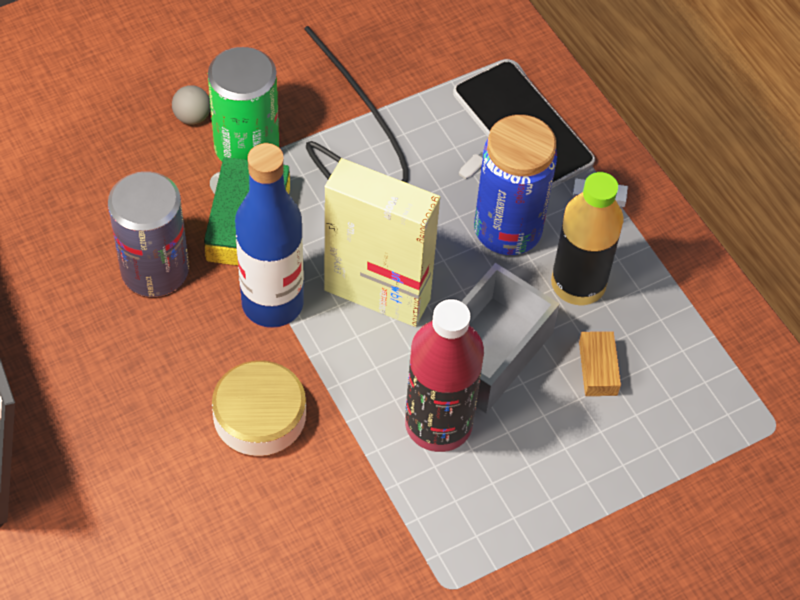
Would you say pixel (586, 62) is behind the ball at (191, 104), depth-wise, from the camera's view?
(a) Yes (b) No
Answer: a
How far into the scene is pixel (607, 54), counting from the camera?
(a) 0.28 meters (b) 0.62 meters (c) 2.91 meters (d) 1.34 meters
Answer: c
Report the depth value at the block at (599, 363).
(a) 2.73 meters (b) 4.65 meters (c) 7.92 meters (d) 1.60 meters
Answer: d
Depth comparison between pixel (580, 40) and the can at (259, 408): which is farther?
(a) pixel (580, 40) (b) the can at (259, 408)
Answer: a
